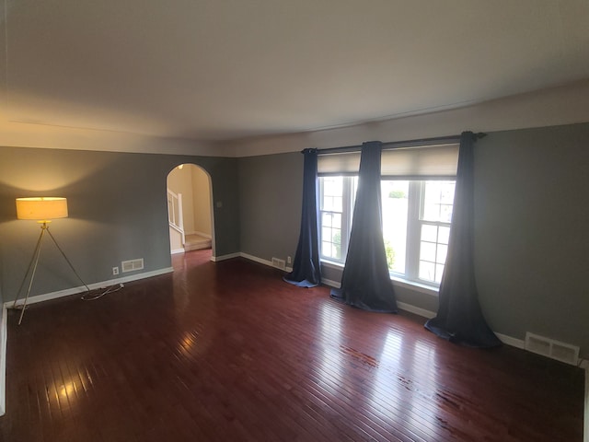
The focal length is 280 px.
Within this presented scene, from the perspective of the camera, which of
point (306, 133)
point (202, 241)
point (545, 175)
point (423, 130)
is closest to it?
point (545, 175)

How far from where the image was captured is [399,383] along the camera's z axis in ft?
7.90

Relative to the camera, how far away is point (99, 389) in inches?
91.6

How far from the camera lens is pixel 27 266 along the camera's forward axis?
152 inches

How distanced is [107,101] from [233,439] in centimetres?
307

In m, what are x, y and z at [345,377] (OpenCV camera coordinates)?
(0.46, 1.40, 2.48)

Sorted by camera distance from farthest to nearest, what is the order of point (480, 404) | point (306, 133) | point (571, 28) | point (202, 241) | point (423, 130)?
point (202, 241)
point (306, 133)
point (423, 130)
point (480, 404)
point (571, 28)

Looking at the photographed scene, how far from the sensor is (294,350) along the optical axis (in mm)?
2869

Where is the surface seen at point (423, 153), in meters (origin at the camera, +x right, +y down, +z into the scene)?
(1.55, -0.81, 3.31)

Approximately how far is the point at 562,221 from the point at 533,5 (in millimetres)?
2150

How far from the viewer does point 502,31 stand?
1.43m

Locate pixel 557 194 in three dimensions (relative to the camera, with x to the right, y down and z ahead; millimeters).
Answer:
(2420, -242, 2545)

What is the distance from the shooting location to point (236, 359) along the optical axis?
2717mm

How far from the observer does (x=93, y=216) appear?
4363mm

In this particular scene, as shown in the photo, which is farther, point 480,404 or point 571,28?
point 480,404

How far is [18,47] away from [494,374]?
424 cm

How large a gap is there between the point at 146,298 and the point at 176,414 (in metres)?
2.46

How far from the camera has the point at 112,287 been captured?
4.51m

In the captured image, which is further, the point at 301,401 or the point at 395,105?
the point at 395,105

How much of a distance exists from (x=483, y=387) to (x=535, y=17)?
2.64m

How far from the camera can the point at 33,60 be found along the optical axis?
5.76 ft

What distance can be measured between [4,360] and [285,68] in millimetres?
3634

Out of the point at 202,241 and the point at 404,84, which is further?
the point at 202,241
